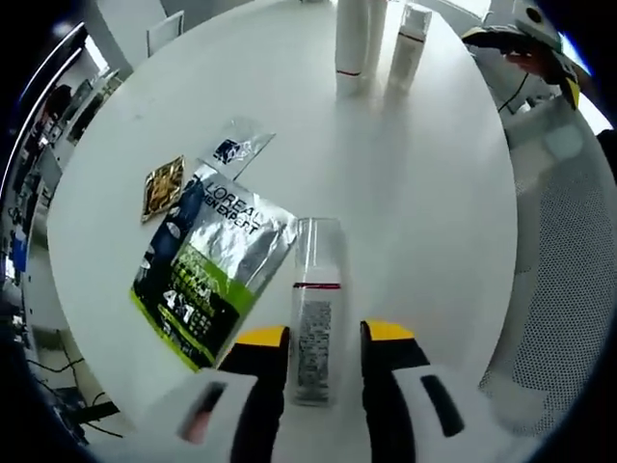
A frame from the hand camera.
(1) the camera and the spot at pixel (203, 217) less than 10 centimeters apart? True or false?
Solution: False
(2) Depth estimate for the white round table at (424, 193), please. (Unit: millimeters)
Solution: About 154 millimeters
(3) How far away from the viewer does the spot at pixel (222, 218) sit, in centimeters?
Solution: About 15.5 centimeters
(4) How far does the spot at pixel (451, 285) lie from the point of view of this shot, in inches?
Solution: About 5.2 inches
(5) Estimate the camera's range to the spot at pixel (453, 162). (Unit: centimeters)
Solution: About 16.2 centimeters
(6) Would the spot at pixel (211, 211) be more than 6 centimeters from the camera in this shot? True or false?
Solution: True
